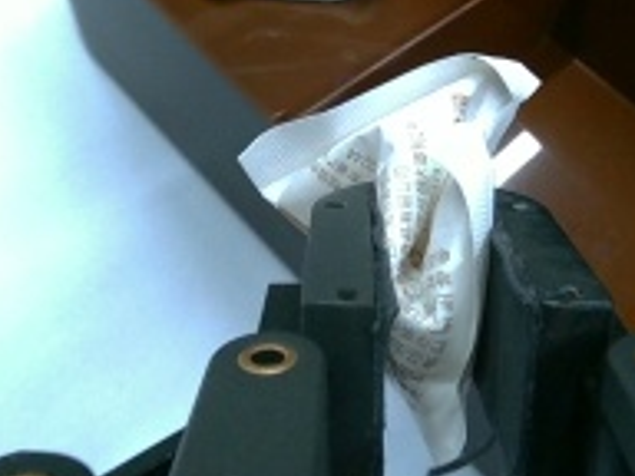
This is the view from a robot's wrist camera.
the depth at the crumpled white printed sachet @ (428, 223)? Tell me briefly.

Somewhere near 9.8 cm.

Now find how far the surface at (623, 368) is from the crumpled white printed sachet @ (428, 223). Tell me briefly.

Looks like 3.6 cm.

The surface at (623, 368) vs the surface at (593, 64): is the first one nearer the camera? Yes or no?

Yes

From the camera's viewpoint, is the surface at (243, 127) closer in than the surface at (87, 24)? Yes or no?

Yes

